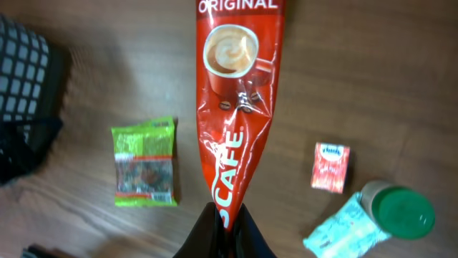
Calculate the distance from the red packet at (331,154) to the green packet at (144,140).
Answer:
approximately 14 in
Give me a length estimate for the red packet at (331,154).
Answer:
approximately 3 in
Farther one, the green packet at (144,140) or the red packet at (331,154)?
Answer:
the green packet
